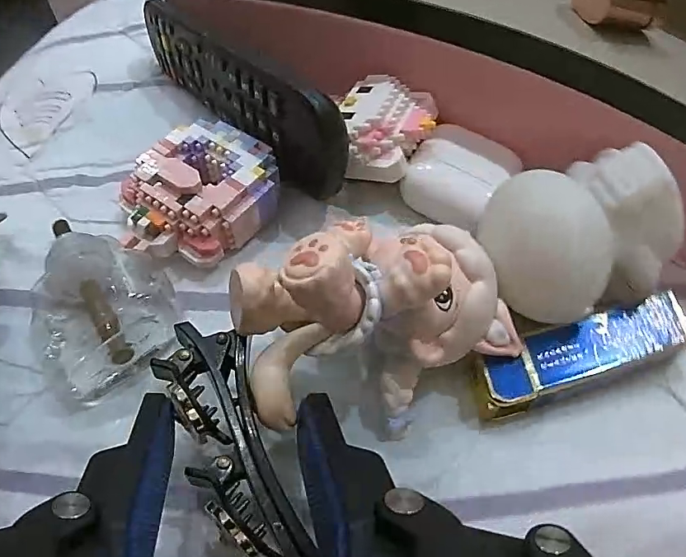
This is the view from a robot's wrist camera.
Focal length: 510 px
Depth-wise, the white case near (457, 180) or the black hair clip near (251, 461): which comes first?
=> The black hair clip
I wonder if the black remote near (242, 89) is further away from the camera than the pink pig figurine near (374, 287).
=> Yep
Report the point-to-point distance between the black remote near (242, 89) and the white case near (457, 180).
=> 8.3 centimetres
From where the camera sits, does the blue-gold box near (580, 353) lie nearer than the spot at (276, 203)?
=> Yep
